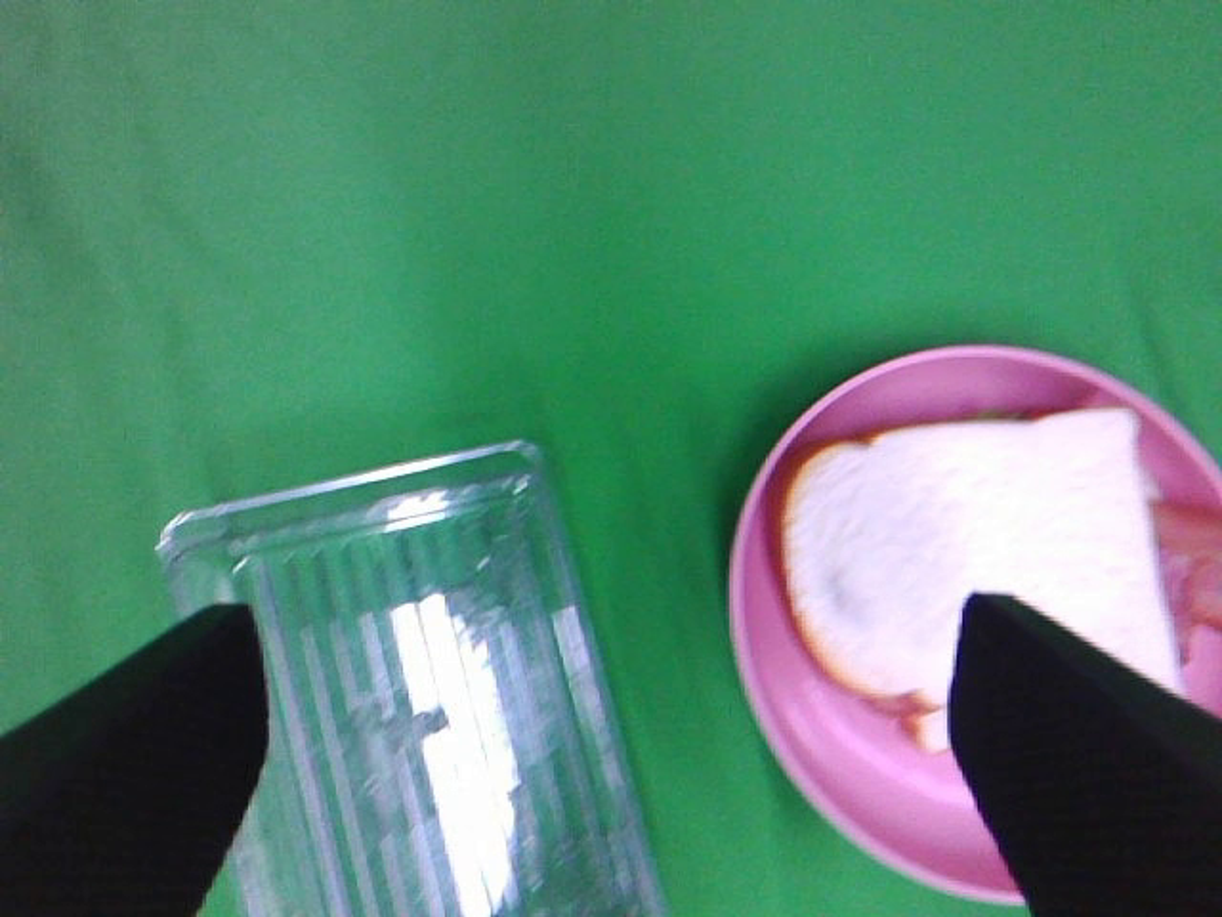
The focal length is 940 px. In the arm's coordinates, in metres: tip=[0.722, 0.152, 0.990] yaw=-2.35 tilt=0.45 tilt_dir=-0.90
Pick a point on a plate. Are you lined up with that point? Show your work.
Plate: at (892, 797)
Spot straight below the gripper: (554, 549)
Gap right in the picture: about 0.125 m
Gap up in the picture: about -0.086 m
Picture right, in the arm's axes = (cos(yaw), sin(yaw)) = (cos(-2.35), sin(-2.35)) = (-0.703, -0.711)
Picture up, in the arm's axes = (-sin(yaw), cos(yaw)) = (0.711, -0.703)
Move = gap right * picture right + gap up * picture up = 0.125 * (-0.703, -0.711) + (-0.086) * (0.711, -0.703) = (-0.149, -0.028) m
Target = tip + move = (0.722, 0.152) + (-0.149, -0.028) = (0.573, 0.124) m
Distance to move = sqrt((-0.149)^2 + (-0.028)^2) = 0.152 m
Lined up (within 0.02 m)? 0.152 >= 0.02, so no
